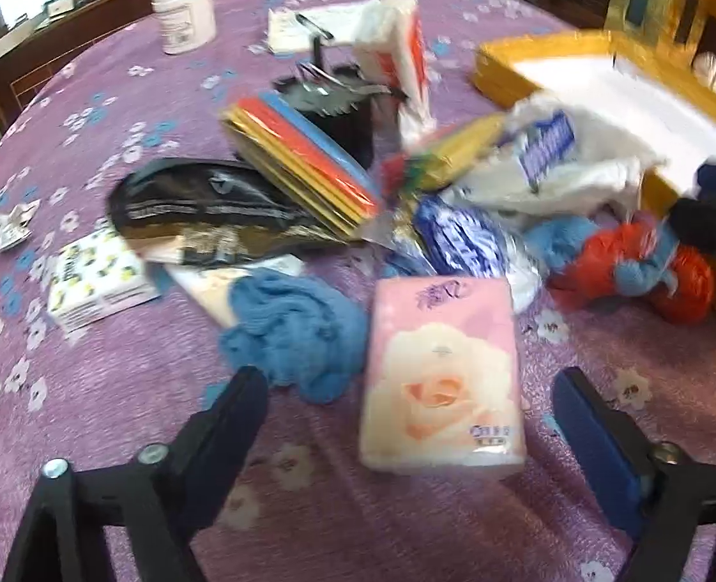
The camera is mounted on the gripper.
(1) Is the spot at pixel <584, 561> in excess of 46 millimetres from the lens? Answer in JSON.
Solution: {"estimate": true}
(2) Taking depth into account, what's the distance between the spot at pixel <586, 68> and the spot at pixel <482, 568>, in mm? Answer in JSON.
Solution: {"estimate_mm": 459}
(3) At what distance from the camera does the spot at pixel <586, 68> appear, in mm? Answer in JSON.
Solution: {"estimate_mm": 329}
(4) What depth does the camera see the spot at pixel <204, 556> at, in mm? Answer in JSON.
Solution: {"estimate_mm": 124}
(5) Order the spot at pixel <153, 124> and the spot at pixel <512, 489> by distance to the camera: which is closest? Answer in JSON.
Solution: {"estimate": "spot at pixel <512, 489>"}
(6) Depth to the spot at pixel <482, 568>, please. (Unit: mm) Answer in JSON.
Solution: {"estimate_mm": 112}
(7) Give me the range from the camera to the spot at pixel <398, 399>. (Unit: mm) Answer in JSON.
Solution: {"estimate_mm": 132}
